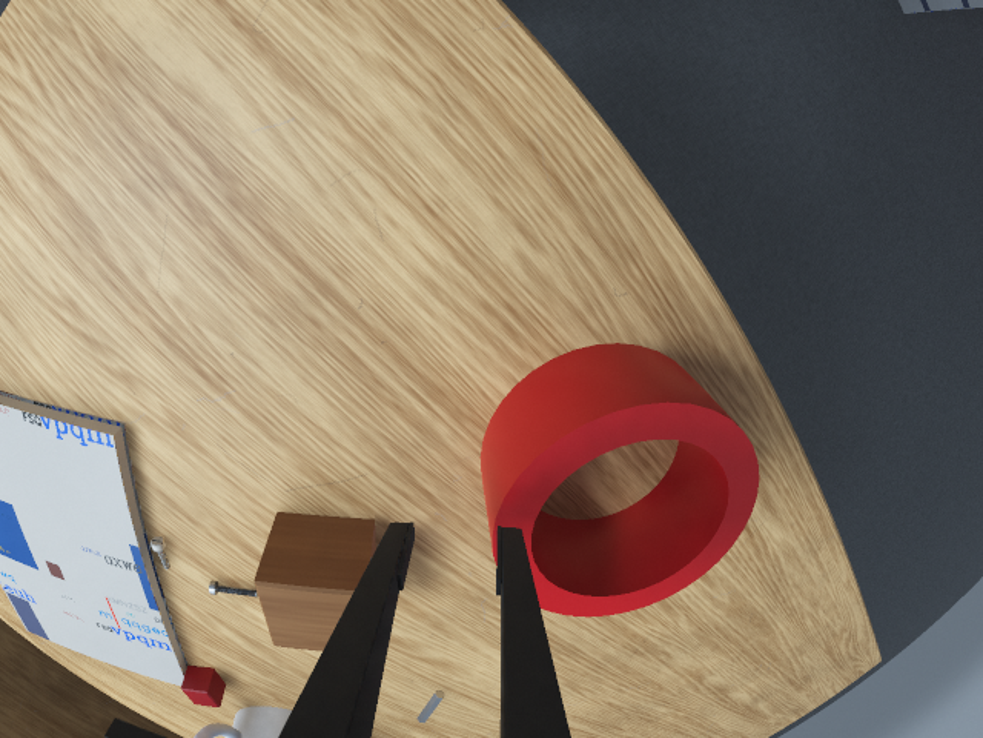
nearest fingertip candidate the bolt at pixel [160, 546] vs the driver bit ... The bolt.
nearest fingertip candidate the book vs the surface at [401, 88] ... The surface at [401, 88].
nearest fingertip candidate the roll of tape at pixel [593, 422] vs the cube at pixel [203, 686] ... The roll of tape.
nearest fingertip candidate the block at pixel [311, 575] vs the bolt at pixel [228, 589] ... The block.
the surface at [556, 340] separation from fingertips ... 0.080 metres.
